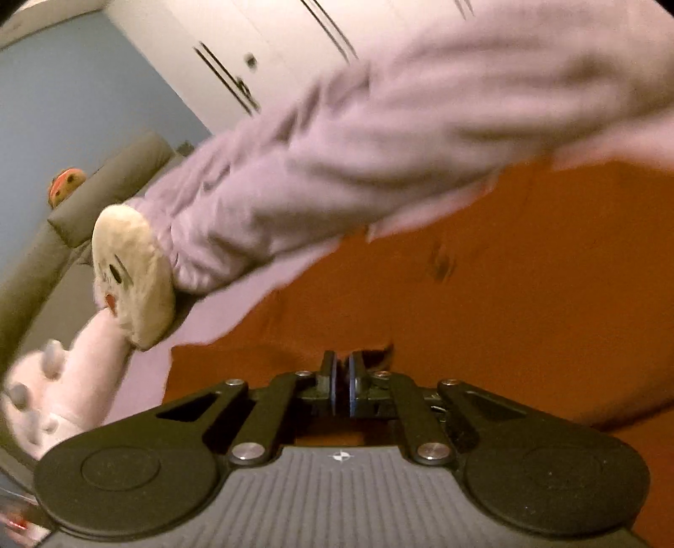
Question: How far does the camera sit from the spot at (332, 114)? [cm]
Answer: 35.6 cm

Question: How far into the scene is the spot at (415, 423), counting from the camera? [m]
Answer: 0.067 m

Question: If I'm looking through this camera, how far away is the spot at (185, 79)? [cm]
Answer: 180.5 cm

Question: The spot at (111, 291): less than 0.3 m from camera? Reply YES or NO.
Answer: NO

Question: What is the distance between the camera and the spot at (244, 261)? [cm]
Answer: 48.0 cm

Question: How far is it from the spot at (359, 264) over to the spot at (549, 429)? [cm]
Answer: 25.5 cm

